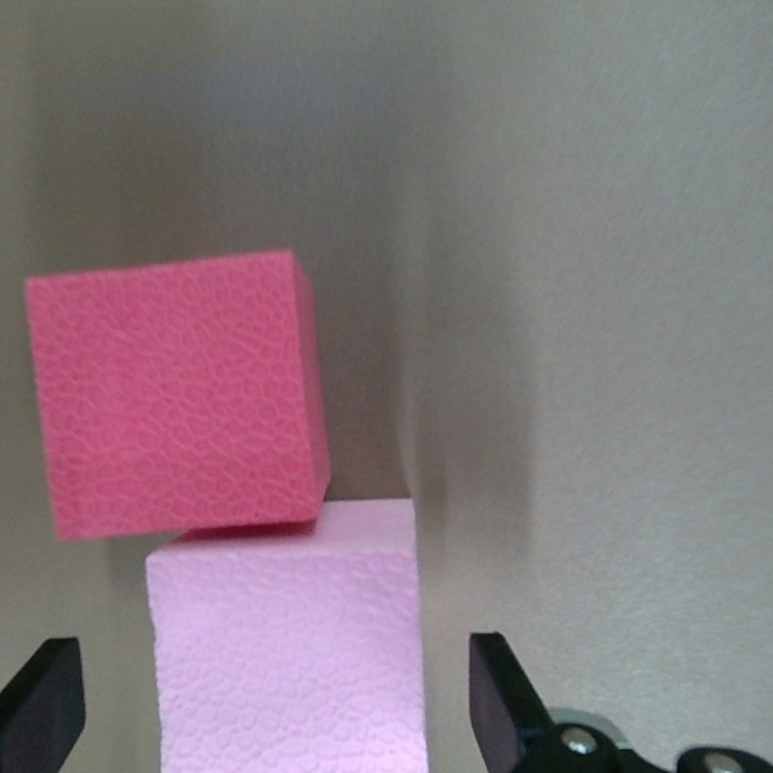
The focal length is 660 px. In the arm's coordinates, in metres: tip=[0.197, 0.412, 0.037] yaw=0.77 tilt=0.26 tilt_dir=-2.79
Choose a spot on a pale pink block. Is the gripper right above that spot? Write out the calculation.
Pale pink block: at (288, 678)
Going straight down, the gripper lands at: (277, 646)
Gap right in the image ~ 0.009 m
Gap up in the image ~ 0.002 m
Image right, in the arm's axes = (cos(yaw), sin(yaw)) = (cos(0.77), sin(0.77)) = (0.718, 0.696)
Image up, in the arm's axes = (-sin(yaw), cos(yaw)) = (-0.696, 0.718)
Move = gap right * image right + gap up * image up = 0.009 * (0.718, 0.696) + 0.002 * (-0.696, 0.718) = (0.005, 0.008) m
New position = tip + move = (0.197, 0.412) + (0.005, 0.008) = (0.202, 0.420) m
Length of the move = sqrt(0.005**2 + 0.008**2) = 0.009 m
Lined up (within 0.02 m)? 0.009 < 0.02, so yes
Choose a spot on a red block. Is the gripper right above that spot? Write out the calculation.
Red block: at (179, 392)
Going straight down, the gripper lands at: (277, 646)
Gap right in the image ~ -0.015 m
Gap up in the image ~ 0.063 m
Image right, in the arm's axes = (cos(yaw), sin(yaw)) = (cos(0.77), sin(0.77)) = (0.718, 0.696)
Image up, in the arm's axes = (-sin(yaw), cos(yaw)) = (-0.696, 0.718)
Move = gap right * image right + gap up * image up = -0.015 * (0.718, 0.696) + 0.063 * (-0.696, 0.718) = (-0.055, 0.035) m
New position = tip + move = (0.197, 0.412) + (-0.055, 0.035) = (0.142, 0.447) m
Length of the move = sqrt((-0.055)**2 + 0.035**2) = 0.065 m
Lined up (within 0.02 m)? 0.065 >= 0.02, so no
